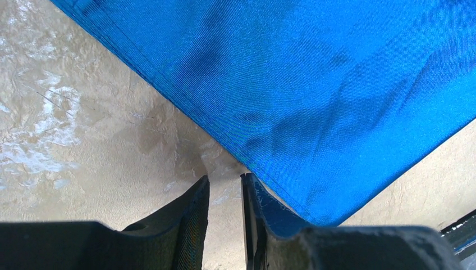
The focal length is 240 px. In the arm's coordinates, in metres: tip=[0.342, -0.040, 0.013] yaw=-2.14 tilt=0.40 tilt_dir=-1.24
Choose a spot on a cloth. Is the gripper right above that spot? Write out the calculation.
Cloth: at (326, 85)
Spot straight below the gripper: (227, 173)
Gap right in the image ≈ 0.059 m
Gap up in the image ≈ 0.053 m
Image right, in the arm's axes = (cos(yaw), sin(yaw)) = (cos(-2.14), sin(-2.14)) = (-0.539, -0.842)
Image up, in the arm's axes = (-sin(yaw), cos(yaw)) = (0.842, -0.539)
Move = gap right × image right + gap up × image up = 0.059 × (-0.539, -0.842) + 0.053 × (0.842, -0.539) = (0.013, -0.078) m
Goal = tip + move = (0.342, -0.040) + (0.013, -0.078) = (0.355, -0.118) m
Distance to move = √(0.013² + (-0.078)²) = 0.079 m
Lined up (within 0.02 m)? 0.079 ≥ 0.02, so no
